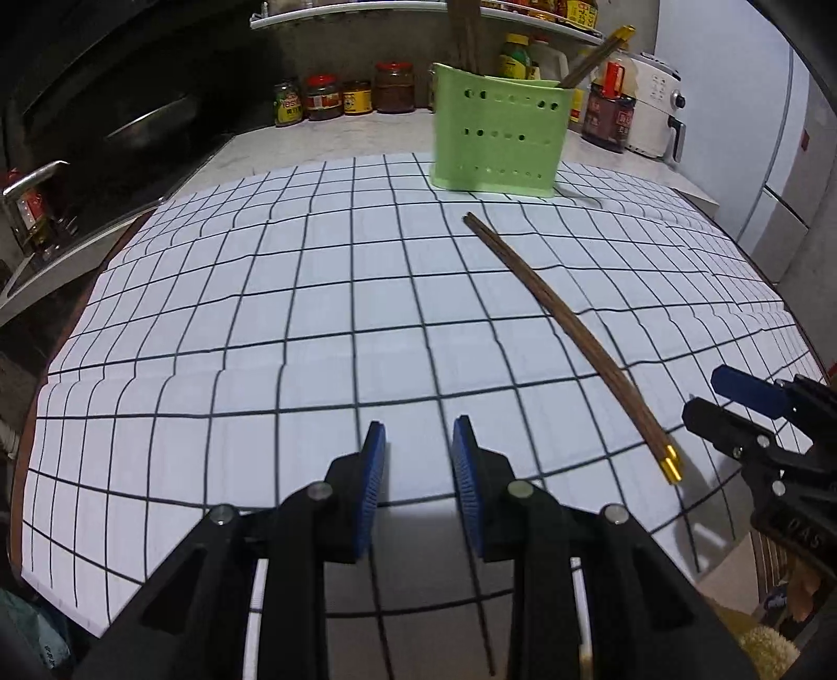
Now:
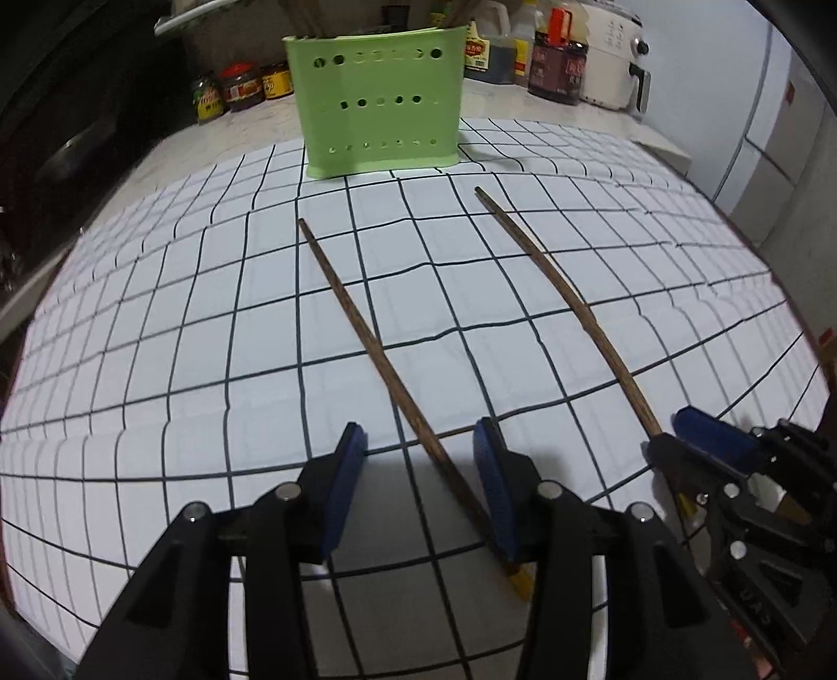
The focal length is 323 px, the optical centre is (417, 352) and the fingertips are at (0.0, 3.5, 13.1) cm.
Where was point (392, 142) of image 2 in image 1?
[509, 170]
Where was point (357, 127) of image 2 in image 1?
[486, 152]
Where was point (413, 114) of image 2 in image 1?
[528, 151]
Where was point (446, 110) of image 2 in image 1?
[552, 153]
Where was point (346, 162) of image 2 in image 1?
[470, 180]
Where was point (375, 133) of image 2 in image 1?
[499, 160]
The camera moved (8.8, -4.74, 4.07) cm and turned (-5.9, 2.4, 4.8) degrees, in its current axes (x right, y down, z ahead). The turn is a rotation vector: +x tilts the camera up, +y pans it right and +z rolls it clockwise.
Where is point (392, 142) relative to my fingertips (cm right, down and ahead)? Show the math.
Match in image 1: (509, 170)
Lens distortion: too large to triangulate
Estimated depth ≈ 22.8 cm
Right of the camera ≈ -2.1 cm
Down from the camera ≈ -17.7 cm
Offset = (right, down, depth) - fingertips = (-2.1, -17.7, 22.8) - (0.0, 3.5, 13.1) = (-2.1, -21.2, 9.7) cm
Would closing now pinch that exact spot? no
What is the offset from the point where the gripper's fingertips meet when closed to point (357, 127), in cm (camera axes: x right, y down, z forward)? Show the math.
Match in image 1: (486, 152)
Lens distortion: too large to triangulate
Estimated depth ≈ 21.1 cm
Right of the camera ≈ -4.9 cm
Down from the camera ≈ -18.2 cm
Offset = (right, down, depth) - fingertips = (-4.9, -18.2, 21.1) - (0.0, 3.5, 13.1) = (-4.9, -21.7, 8.0) cm
Would closing now pinch that exact spot? no
